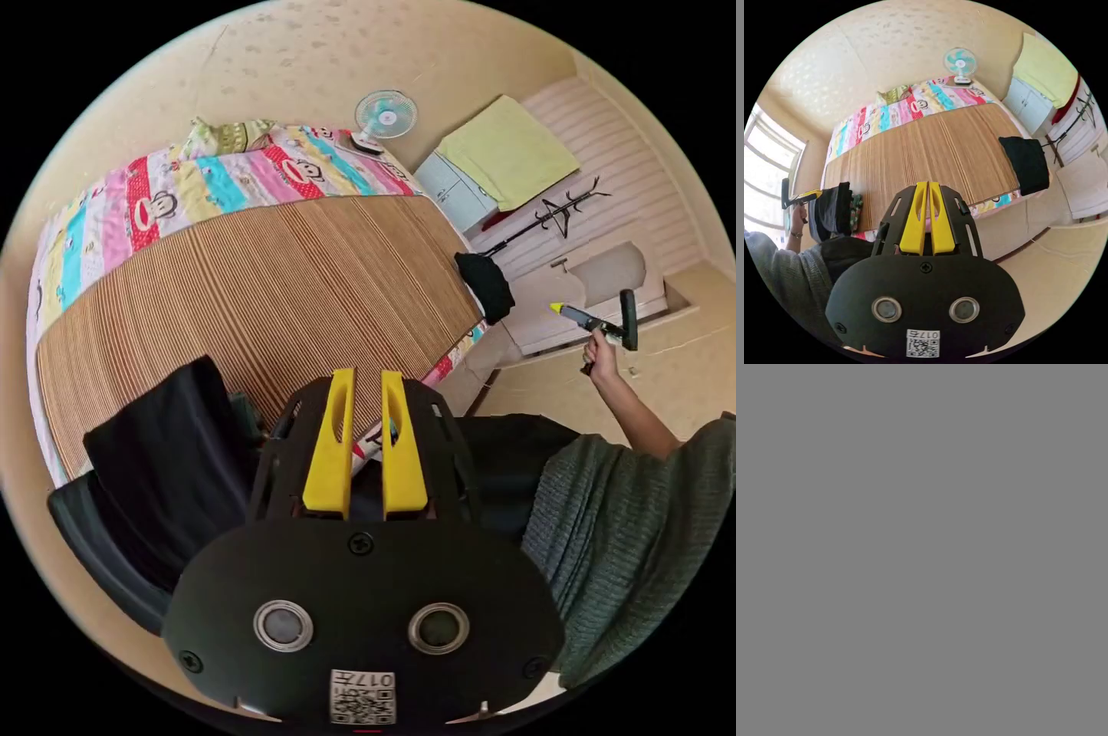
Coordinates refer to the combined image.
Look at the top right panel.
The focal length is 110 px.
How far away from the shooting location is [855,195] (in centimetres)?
77.2

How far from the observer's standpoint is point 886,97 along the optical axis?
1028mm

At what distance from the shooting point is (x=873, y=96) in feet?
3.659
